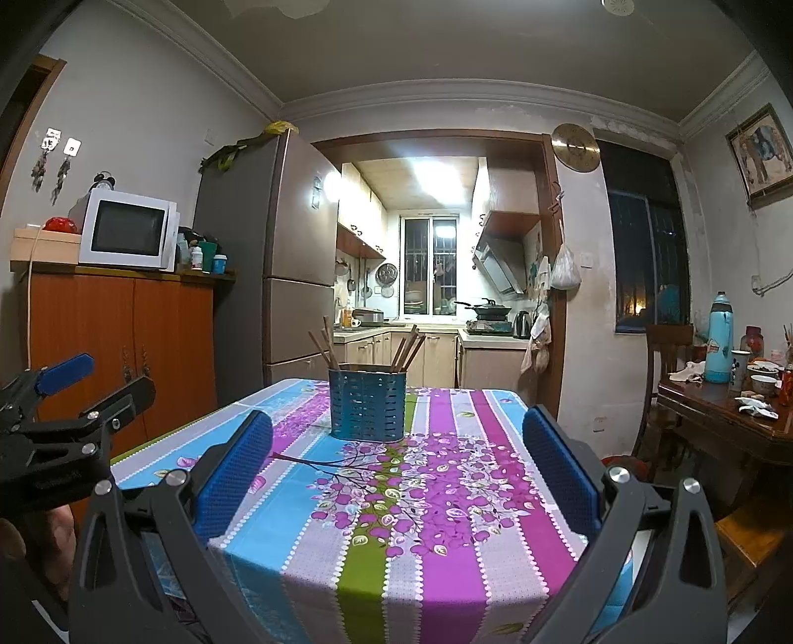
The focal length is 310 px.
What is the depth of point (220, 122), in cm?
127.3
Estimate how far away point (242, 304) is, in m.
1.166
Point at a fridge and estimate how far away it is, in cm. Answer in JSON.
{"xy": [271, 215], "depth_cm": 111.6}
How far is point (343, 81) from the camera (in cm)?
154.5
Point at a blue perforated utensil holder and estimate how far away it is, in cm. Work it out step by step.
Pixel: (367, 399)
Edge pixels: (331, 402), (404, 404)
Span in the image = sqrt((404 - 331)^2 + (404 - 402)^2) = 73 px
Actual span: about 14.0 cm
Distance = focal length * actual span / span in the image = 310 * 14.0 / 73 = 59.5 cm
